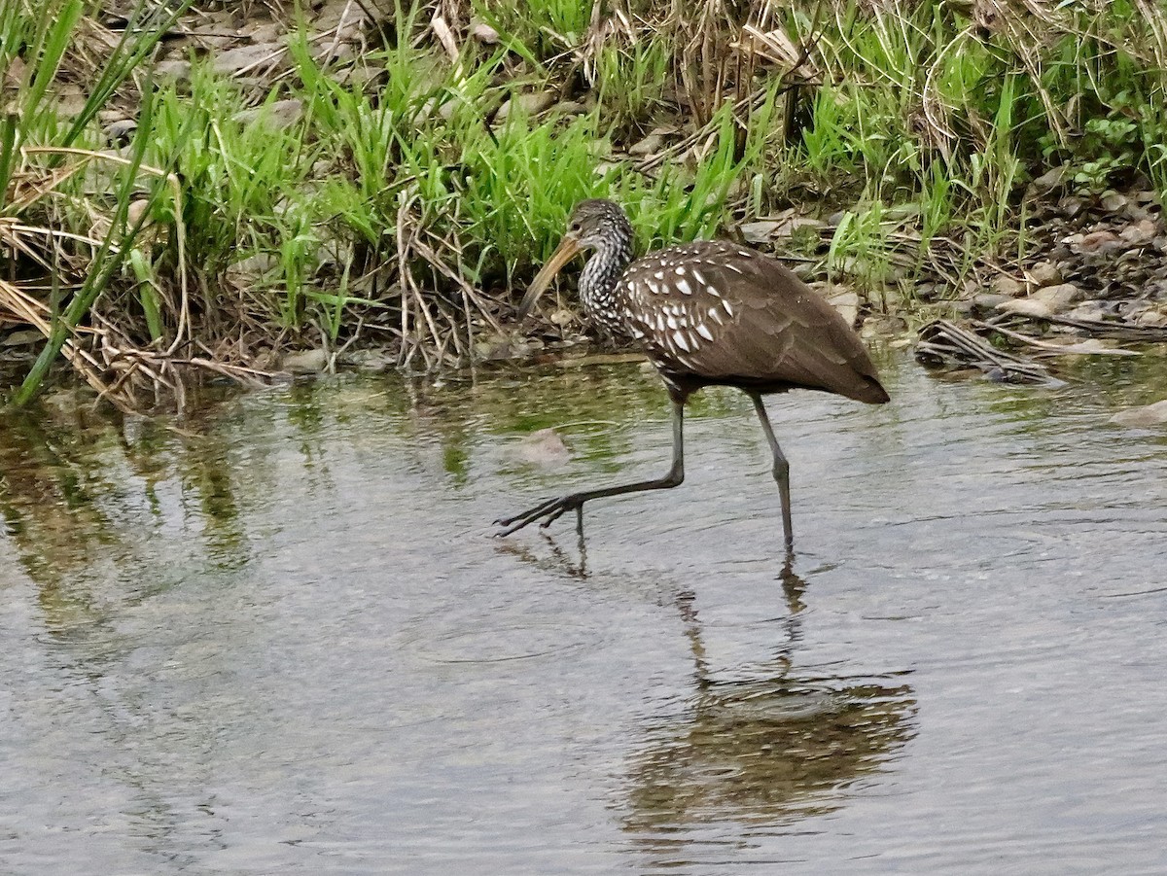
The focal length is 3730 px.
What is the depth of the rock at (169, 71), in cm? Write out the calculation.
Edges: (153, 71), (190, 71)
True span ≈ 19.9 cm
Span in the image = 190 - 153 = 37 px
Distance from the camera = focal length · true span / span in the image = 3730 · 19.9 / 37 = 2006.1 cm
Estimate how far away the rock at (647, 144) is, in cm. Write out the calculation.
Edges: (631, 155), (664, 135)
True span ≈ 19.7 cm
Span in the image = √((664 - 631)² + (155 - 135)²) = 39 px
Distance from the camera = focal length · true span / span in the image = 3730 · 19.7 / 39 = 1884.1 cm
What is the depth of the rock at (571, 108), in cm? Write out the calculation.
Edges: (550, 107), (586, 108)
True span ≈ 19.0 cm
Span in the image = √((586 - 550)² + (108 - 107)²) = 36 px
Distance from the camera = focal length · true span / span in the image = 3730 · 19.0 / 36 = 1968.6 cm
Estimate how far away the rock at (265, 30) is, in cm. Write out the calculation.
Edges: (241, 29), (283, 29)
True span ≈ 24.1 cm
Span in the image = 283 - 241 = 42 px
Distance from the camera = focal length · true span / span in the image = 3730 · 24.1 / 42 = 2140.3 cm
